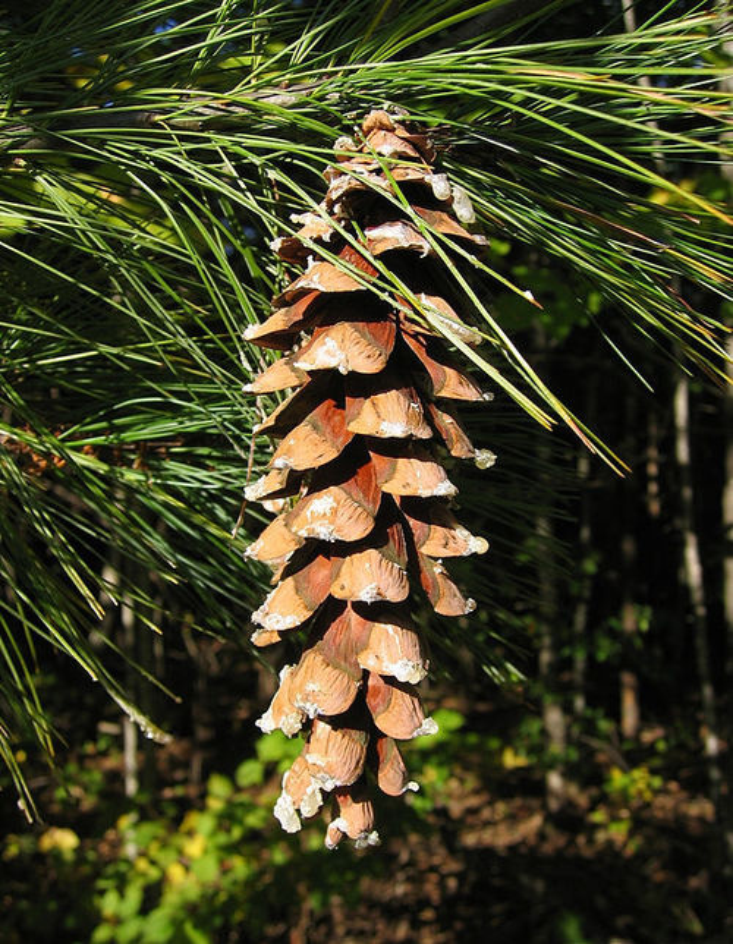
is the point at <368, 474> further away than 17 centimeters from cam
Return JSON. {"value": true}
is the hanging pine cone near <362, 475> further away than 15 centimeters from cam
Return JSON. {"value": true}
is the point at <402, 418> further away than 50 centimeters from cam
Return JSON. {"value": false}
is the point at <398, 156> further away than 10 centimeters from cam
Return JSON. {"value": true}
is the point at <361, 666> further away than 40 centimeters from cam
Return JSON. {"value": false}
